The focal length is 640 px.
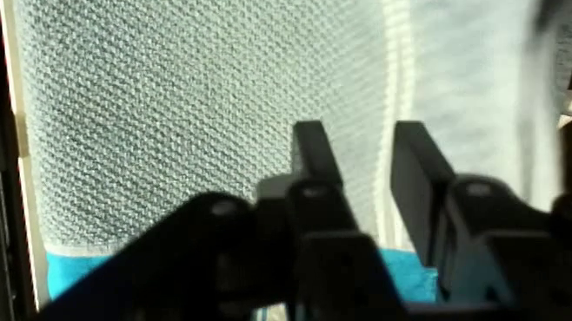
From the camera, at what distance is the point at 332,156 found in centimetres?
15.1

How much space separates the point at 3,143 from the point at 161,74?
13.8 centimetres

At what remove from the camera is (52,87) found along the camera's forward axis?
30.3cm

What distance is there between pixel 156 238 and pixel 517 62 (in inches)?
5.29

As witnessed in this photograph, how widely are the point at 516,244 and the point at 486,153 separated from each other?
0.11 meters

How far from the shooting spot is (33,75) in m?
0.30

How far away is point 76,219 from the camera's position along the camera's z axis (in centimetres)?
33.2

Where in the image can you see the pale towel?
[200,20]

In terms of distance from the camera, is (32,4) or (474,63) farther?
(32,4)

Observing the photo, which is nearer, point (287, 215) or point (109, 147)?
point (287, 215)

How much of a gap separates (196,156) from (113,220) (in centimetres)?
5.7

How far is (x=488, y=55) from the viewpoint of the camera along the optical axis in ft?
0.68

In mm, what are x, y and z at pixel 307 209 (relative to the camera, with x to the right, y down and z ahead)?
(4, 9, 124)

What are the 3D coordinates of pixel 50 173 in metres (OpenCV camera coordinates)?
(-0.121, 0.007, 0.322)

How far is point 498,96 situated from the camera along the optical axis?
8.17 inches

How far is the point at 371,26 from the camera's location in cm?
25.6

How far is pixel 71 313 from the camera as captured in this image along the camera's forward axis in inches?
3.64

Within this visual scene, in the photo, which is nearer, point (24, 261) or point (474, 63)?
point (474, 63)
